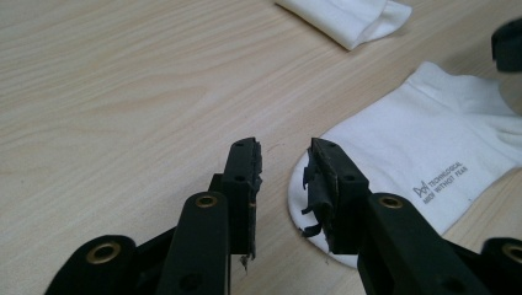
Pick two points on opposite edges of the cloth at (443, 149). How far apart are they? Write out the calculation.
True span: about 8.0 cm
Edges: (393, 91), (479, 192)
Apparent span = sqrt((479 - 393)^2 + (192 - 91)^2) = 133 px
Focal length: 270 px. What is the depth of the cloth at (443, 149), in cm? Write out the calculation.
Distance = focal length * true span / apparent span = 270 * 8.0 / 133 = 16.2 cm
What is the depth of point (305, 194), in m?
0.14
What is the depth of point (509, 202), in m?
0.15
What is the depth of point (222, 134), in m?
0.16
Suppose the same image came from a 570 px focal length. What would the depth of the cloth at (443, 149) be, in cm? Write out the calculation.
Distance = focal length * true span / apparent span = 570 * 8.0 / 133 = 34.3 cm
